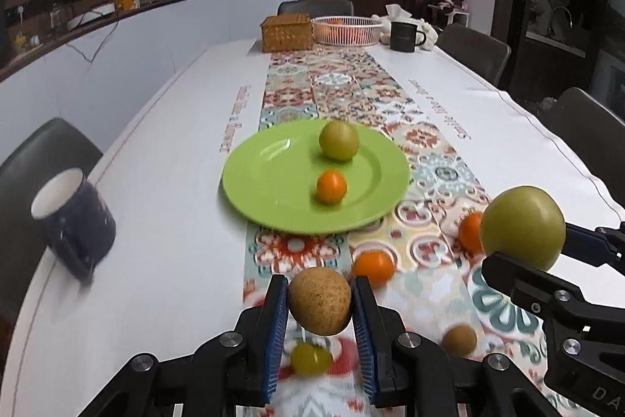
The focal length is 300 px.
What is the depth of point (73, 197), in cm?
21.8
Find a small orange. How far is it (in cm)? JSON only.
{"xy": [332, 186], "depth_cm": 29.7}
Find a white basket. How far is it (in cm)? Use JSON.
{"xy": [329, 30], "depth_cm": 83.4}
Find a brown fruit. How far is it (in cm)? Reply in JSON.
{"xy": [318, 293], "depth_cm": 10.0}
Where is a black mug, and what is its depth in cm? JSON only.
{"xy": [78, 225], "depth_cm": 22.7}
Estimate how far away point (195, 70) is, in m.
0.748
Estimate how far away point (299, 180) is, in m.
0.348
